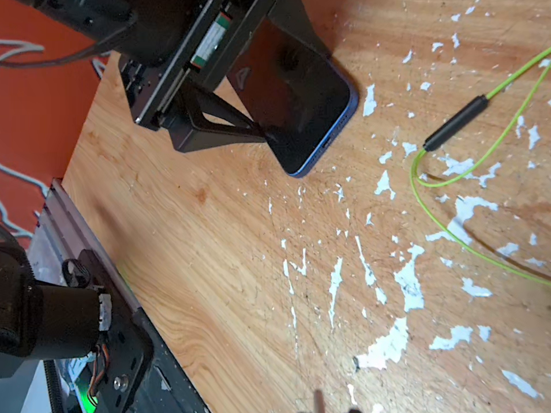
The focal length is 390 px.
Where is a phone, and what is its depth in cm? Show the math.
Location: (297, 94)
Opposite edges: (262, 128), (318, 53)
Size in the image = sqrt((318 - 262)^2 + (128 - 53)^2) = 94 px
Physical size ≈ 6.7 cm
Depth = focal length * physical size / size in the image = 390 * 6.7 / 94 = 27.8 cm
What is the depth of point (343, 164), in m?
0.249
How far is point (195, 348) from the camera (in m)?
0.302
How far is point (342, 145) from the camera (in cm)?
25.2
